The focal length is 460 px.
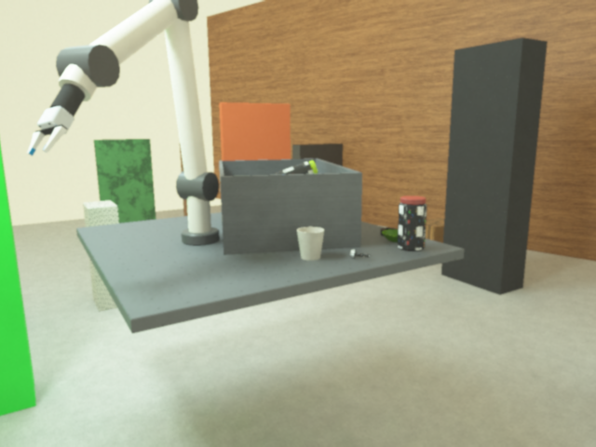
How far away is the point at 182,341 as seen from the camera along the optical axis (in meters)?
2.250

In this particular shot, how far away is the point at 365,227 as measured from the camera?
1.606 m

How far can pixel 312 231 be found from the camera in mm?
1263

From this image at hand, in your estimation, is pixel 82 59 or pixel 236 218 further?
pixel 236 218

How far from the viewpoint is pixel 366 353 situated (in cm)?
211.1

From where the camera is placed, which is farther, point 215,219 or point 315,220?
point 215,219

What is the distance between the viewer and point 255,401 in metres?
1.749

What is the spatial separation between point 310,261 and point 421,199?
355 millimetres

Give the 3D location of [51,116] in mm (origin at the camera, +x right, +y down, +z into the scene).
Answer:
(-494, -214, 919)

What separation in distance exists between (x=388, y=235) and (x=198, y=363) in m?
1.136

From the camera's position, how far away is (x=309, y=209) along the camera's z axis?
4.249 feet

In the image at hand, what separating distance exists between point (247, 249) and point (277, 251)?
85mm

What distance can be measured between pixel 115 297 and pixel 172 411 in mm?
882

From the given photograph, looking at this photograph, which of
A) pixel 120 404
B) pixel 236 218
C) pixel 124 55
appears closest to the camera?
pixel 124 55

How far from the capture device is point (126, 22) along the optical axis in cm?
109.1

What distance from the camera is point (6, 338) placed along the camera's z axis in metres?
1.643

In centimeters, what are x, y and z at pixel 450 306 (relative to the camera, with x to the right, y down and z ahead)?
(88.4, 48.4, 264.1)
